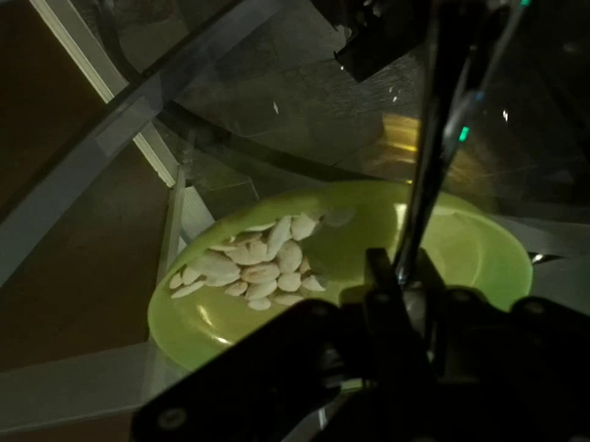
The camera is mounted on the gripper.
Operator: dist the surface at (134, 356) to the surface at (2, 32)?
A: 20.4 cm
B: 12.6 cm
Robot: A
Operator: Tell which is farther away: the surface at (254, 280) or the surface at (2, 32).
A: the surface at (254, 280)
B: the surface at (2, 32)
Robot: A
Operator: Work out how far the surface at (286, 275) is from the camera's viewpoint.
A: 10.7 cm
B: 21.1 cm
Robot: B
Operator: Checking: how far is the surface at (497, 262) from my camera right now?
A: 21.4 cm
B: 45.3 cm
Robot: A
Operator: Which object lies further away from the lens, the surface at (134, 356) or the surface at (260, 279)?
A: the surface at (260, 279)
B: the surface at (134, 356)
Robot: B
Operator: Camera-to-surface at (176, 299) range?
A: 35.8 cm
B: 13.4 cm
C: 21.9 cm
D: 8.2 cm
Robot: C
